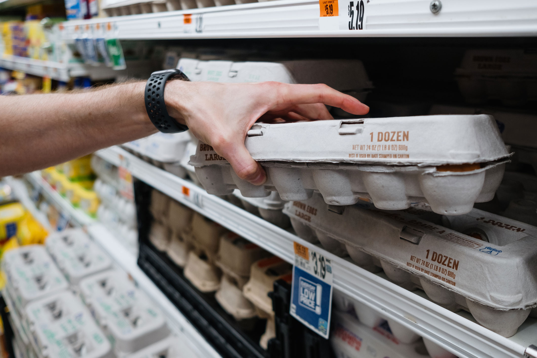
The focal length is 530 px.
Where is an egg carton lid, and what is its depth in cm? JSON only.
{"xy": [372, 142], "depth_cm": 46.1}
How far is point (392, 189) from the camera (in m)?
0.467
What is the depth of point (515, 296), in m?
0.461
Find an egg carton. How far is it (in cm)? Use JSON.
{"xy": [376, 173], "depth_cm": 46.4}
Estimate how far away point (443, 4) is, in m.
0.445
